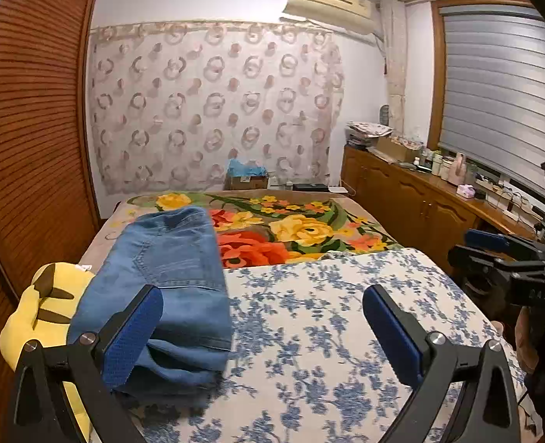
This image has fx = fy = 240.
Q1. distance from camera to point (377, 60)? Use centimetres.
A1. About 183 centimetres

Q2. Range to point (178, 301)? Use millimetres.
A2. About 212 millimetres

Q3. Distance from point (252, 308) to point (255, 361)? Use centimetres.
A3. About 9 centimetres

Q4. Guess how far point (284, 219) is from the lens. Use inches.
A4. About 46 inches

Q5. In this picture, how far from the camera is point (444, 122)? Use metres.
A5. About 1.49 metres

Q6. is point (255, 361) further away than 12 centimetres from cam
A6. Yes

